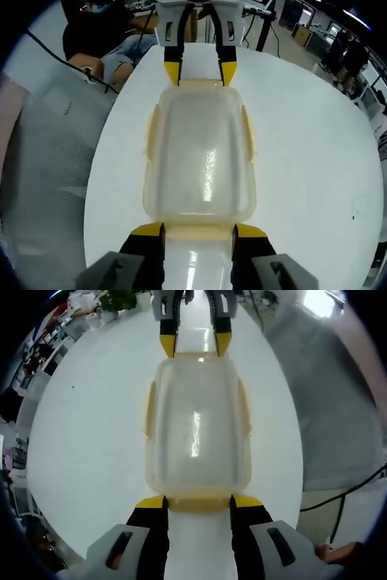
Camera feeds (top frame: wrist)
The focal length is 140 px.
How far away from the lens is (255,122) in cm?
21.7

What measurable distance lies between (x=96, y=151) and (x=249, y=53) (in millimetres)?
466

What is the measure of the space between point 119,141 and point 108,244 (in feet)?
0.558

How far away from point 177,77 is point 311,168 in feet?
0.891

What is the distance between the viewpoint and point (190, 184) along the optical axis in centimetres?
14.7

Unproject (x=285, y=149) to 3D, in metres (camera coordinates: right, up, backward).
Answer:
(0.154, -0.005, -0.196)

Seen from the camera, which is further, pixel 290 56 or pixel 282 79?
pixel 290 56

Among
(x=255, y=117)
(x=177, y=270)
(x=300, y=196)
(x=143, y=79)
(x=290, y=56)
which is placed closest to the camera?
(x=177, y=270)

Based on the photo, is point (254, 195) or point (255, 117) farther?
point (255, 117)

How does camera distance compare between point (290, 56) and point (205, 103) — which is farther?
point (290, 56)

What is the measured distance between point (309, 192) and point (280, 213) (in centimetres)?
7.5

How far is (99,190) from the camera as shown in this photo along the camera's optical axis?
0.572 feet

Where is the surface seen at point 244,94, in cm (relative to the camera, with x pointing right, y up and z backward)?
(9.8, 10.0, -24.5)

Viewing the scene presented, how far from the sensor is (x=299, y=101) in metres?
0.247

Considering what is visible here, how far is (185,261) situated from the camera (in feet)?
0.438

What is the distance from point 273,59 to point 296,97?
0.583 feet

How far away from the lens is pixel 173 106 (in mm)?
198

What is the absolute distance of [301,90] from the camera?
26.6 centimetres

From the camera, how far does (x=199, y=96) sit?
197 mm

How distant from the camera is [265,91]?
0.823ft

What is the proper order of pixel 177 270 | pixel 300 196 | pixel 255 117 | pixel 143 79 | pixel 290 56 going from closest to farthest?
pixel 177 270
pixel 300 196
pixel 255 117
pixel 143 79
pixel 290 56

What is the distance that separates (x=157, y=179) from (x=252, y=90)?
244 millimetres

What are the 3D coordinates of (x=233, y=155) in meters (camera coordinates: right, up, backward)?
(0.048, -0.012, -0.161)
